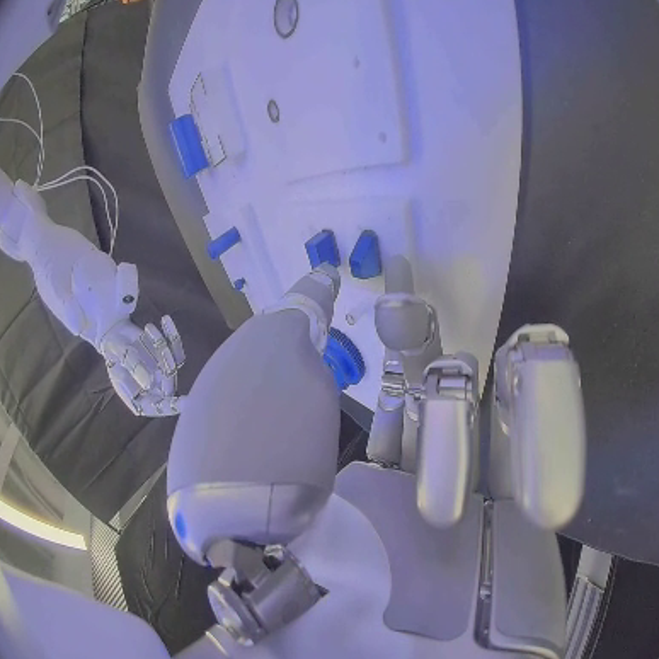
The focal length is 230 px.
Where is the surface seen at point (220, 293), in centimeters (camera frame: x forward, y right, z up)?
(59.9, -30.0, 7.8)

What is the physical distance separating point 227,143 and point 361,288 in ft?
0.520

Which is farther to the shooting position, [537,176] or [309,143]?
[309,143]

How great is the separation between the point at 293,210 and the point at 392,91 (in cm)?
11.2

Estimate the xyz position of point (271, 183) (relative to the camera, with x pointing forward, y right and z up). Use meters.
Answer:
(0.180, -0.051, 0.099)

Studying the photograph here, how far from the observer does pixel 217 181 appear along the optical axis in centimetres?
26.7

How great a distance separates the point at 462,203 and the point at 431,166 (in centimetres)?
2.0

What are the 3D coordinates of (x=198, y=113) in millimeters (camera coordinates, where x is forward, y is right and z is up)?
(180, -140, 175)

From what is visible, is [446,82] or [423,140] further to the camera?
[423,140]

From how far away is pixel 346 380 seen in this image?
0.780 ft

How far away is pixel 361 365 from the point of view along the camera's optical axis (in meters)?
0.222

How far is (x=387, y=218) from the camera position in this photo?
0.121 meters

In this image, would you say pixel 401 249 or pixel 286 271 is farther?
pixel 286 271

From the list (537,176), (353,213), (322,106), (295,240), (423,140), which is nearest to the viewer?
(537,176)

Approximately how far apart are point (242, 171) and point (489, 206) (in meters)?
0.221

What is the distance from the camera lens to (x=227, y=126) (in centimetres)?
16.4

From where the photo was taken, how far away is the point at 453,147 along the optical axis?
3.13 inches

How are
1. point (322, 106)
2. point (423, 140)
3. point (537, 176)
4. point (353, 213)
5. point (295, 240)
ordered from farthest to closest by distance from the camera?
point (295, 240) > point (353, 213) > point (322, 106) > point (423, 140) > point (537, 176)

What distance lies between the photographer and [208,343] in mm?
1137

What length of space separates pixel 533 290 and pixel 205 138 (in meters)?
0.309

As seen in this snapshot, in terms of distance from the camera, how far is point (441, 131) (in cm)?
7.9

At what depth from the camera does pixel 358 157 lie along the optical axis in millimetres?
111
